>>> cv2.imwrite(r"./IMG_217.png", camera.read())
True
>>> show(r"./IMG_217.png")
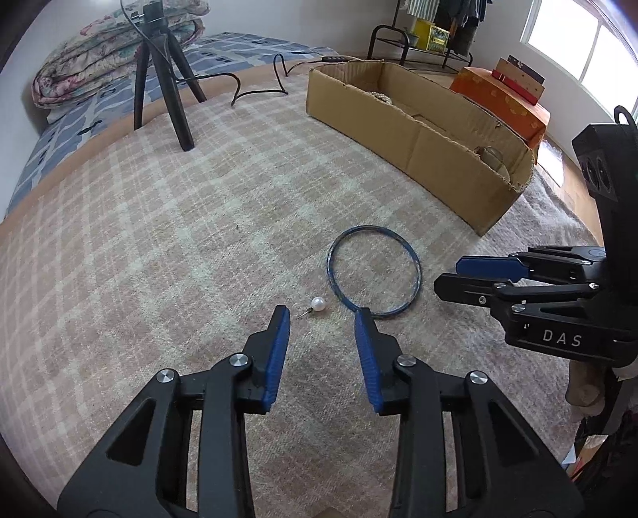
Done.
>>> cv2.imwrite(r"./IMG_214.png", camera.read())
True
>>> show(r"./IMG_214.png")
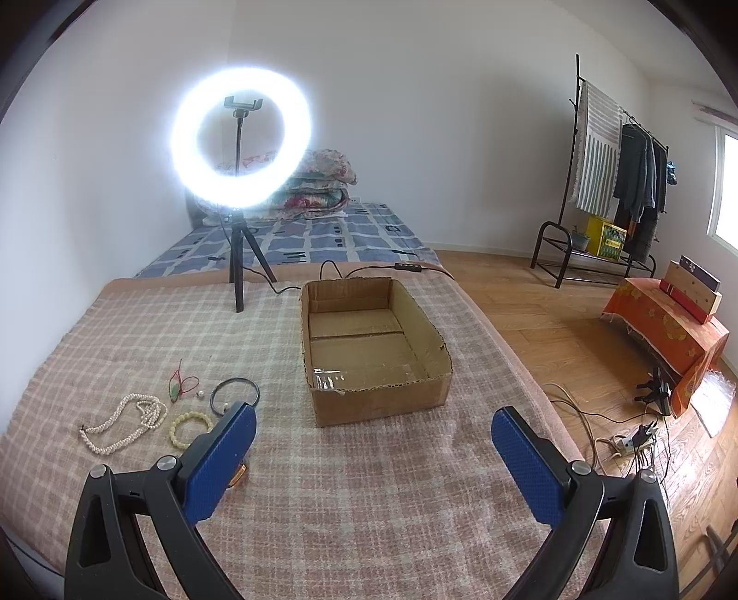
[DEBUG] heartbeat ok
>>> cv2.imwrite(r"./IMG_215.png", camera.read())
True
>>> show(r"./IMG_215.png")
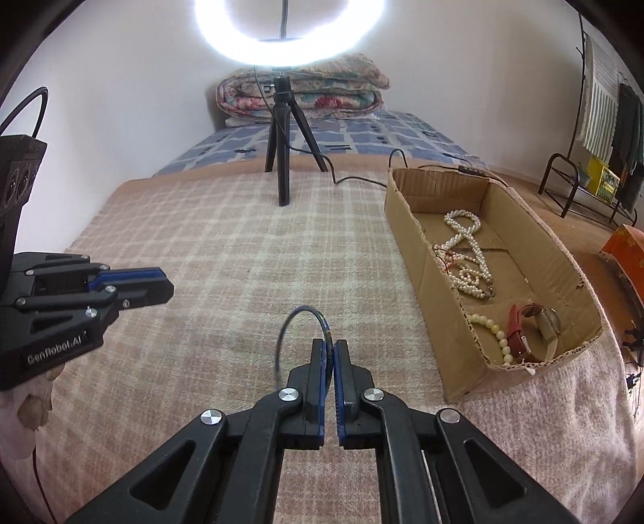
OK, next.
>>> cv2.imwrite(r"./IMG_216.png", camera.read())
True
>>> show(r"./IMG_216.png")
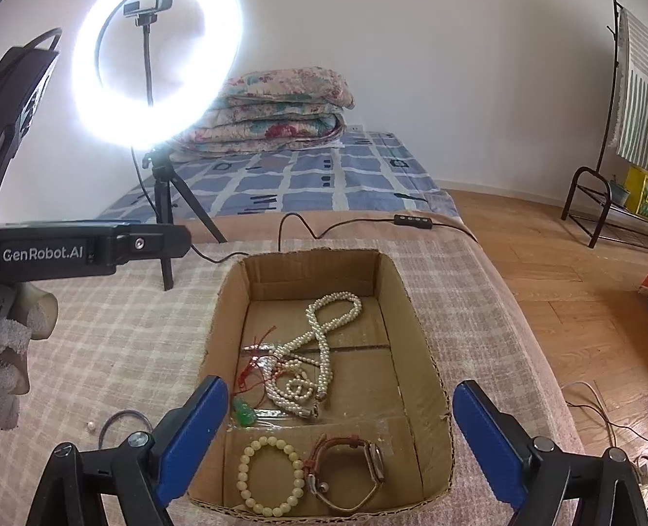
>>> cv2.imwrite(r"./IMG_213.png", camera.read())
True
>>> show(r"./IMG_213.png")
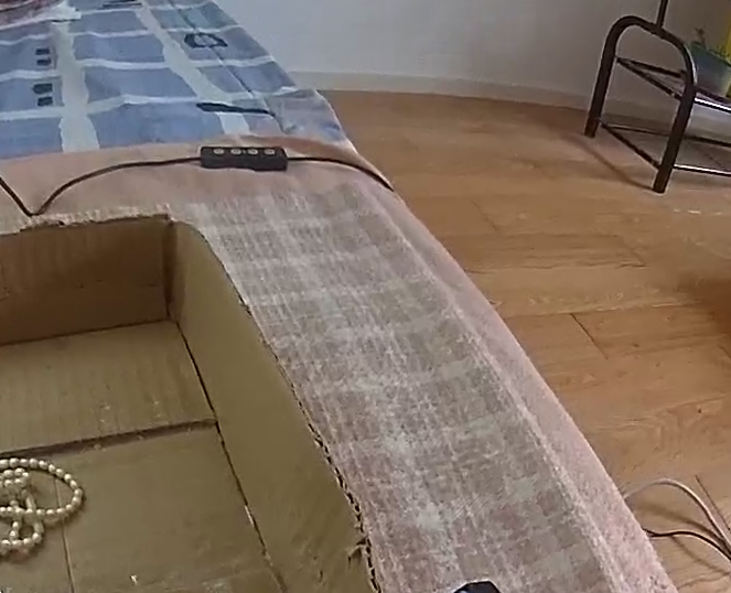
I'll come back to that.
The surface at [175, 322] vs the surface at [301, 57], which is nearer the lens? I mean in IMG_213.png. The surface at [175, 322], it seems.
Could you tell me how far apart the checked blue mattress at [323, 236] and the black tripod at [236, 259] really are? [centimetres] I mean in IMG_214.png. Close to 53.6 cm.
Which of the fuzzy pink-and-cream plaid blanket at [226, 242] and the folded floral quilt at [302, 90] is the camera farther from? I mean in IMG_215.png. Farther: the folded floral quilt
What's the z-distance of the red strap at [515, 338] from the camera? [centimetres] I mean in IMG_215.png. It's about 15.7 cm away.
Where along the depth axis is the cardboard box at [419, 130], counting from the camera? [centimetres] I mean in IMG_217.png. The cardboard box at [419, 130] sits about 18.0 cm away.
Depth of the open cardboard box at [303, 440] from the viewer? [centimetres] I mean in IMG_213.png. About 23.3 cm.
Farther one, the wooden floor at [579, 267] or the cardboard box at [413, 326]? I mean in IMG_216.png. The wooden floor is the farther one.
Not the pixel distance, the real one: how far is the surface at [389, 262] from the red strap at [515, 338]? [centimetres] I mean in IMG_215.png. About 14.7 cm.
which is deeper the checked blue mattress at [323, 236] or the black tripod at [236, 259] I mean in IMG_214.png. The checked blue mattress is more distant.
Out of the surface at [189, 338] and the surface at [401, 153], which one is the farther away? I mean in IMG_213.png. The surface at [401, 153] sits farther back.
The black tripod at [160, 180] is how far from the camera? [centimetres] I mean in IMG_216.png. Somewhere near 37.5 cm.
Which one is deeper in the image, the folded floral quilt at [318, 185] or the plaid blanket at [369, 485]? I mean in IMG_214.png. The folded floral quilt, it's more distant.
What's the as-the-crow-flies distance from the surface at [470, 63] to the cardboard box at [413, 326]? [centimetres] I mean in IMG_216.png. approx 160.9 cm
